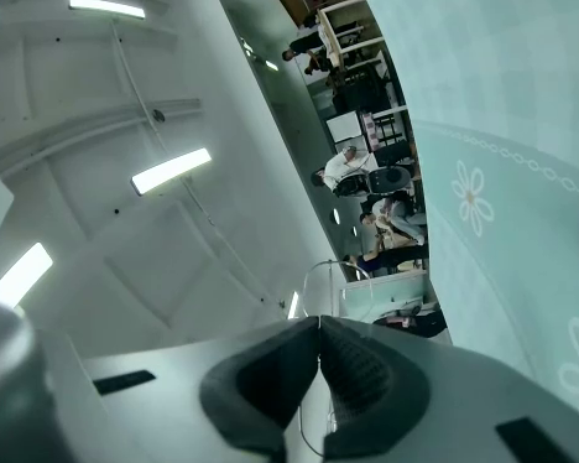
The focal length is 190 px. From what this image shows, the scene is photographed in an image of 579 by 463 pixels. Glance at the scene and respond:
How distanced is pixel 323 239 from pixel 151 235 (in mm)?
3314

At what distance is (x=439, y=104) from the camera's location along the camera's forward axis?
26.0 cm

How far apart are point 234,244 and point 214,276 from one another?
768 millimetres

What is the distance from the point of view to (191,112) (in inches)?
117.23

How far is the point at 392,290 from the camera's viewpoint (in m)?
4.000

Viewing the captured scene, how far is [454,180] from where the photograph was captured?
31.1 centimetres

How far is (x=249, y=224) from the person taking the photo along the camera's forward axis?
4.295m

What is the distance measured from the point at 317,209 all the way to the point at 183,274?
280.9 centimetres

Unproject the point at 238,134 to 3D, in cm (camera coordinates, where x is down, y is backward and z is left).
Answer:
(-184.1, -334.1, 102.2)

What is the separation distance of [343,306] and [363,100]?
173.31 inches

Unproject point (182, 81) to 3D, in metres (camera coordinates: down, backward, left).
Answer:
(-2.840, -2.838, 2.171)

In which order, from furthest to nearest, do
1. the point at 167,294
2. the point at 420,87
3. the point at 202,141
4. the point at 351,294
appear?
1. the point at 351,294
2. the point at 202,141
3. the point at 167,294
4. the point at 420,87

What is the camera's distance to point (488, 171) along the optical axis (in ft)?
0.609

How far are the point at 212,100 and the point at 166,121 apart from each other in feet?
3.160

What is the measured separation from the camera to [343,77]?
2.355m

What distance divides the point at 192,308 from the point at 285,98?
6.686 meters

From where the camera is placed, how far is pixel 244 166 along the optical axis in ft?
12.055

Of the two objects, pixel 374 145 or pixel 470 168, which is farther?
pixel 374 145

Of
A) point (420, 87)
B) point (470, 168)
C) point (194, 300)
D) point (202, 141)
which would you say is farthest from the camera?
point (202, 141)

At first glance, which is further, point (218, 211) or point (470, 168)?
point (218, 211)

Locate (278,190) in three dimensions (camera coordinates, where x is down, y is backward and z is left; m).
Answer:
(-0.850, -3.809, 0.226)

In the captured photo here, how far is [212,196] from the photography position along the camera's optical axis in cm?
349.3

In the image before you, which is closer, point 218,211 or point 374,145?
point 374,145
